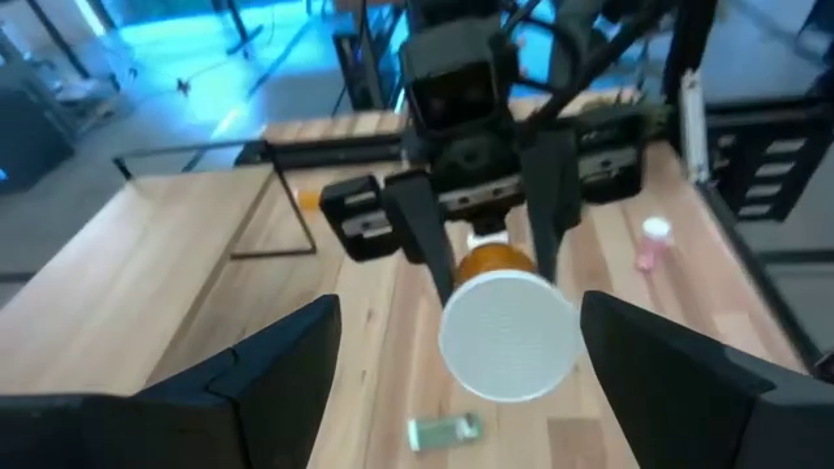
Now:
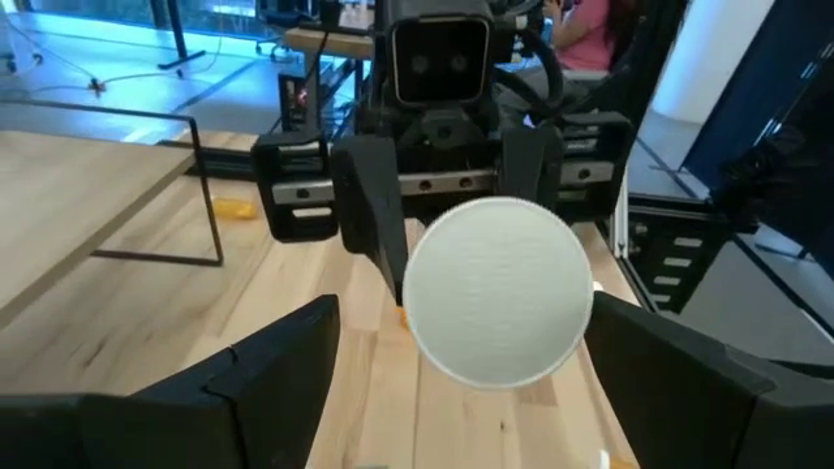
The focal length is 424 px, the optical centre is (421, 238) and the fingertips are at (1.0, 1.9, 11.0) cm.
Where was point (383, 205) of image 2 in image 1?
[428, 236]
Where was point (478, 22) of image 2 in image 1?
[482, 62]
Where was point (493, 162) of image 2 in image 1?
[518, 171]
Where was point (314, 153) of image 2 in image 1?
[370, 197]
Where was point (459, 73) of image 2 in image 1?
[474, 101]
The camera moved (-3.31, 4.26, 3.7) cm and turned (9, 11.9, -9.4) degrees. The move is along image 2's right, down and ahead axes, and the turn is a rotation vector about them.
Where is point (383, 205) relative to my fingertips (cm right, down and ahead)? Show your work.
Match in image 1: (428, 236)
Lens distortion: small
Corrected for the turn = (428, 236) rotated by (-9, -11.9, 9.4) degrees = (333, 297)
Shift in y = 297 - 205 = 92 px
Pixels from centre = 297 - 238 = 59 px
Depth = (focal length × move down - pixels from centre × move ahead) / shift = (424 × 4.26 - 59 × 3.7) / 92 = (1806.24 - 218.3) / 92 = 1587.94 / 92 = 17.3 cm
Right of the camera = (x - centre x) × depth / focal length = (383 - 421) × 17.3 / 424 = -1.6 cm
Down from the camera = (y - centre y) × depth / focal length = (205 - 238) × 17.3 / 424 = -1.3 cm
From the fingertips = (right, down, depth) - fingertips = (-1.6, -1.3, 17.3) - (1.0, 1.9, 11.0) = (-2.6, -3.2, 6.3) cm
Is that point where the fingertips would close? no
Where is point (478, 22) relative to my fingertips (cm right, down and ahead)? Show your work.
Match in image 1: (482, 62)
Lens distortion: small
Corrected for the turn = (482, 62) rotated by (-9, -11.9, 9.4) degrees = (414, 142)
Shift in y = 142 - 22 = 120 px
Pixels from centre = 142 - 238 = -96 px
Depth = (focal length × move down - pixels from centre × move ahead) / shift = (424 × 4.26 - (-96) × 3.7) / 120 = (1806.24 - (-355.2)) / 120 = 2161.44 / 120 = 18.0 cm
Right of the camera ≈ 2.5 cm
Down from the camera ≈ -9.3 cm
From the fingertips = (right, down, depth) - fingertips = (2.5, -9.3, 18.0) - (1.0, 1.9, 11.0) = (1.5, -11.2, 7.0) cm
Is that point where the fingertips would close? no
